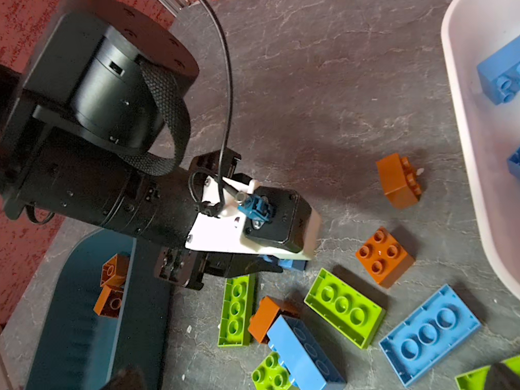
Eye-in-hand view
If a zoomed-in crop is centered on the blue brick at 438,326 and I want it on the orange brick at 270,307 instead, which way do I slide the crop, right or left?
left
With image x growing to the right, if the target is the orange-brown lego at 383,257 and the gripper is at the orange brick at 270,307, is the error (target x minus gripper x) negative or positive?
positive
